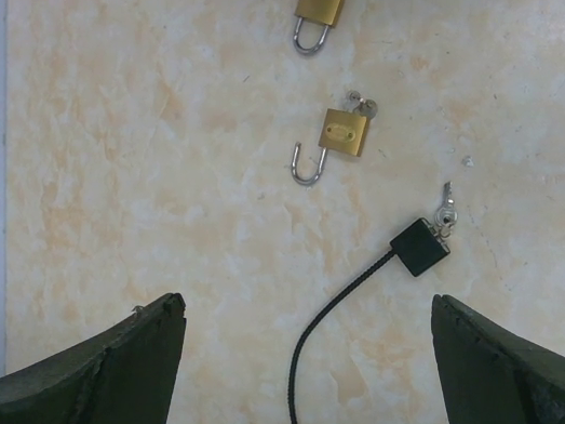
Ignoring sideways offset, the brass padlock @ x=313, y=10 is ahead of the fingertips along the tool axis by 0.30 metres.
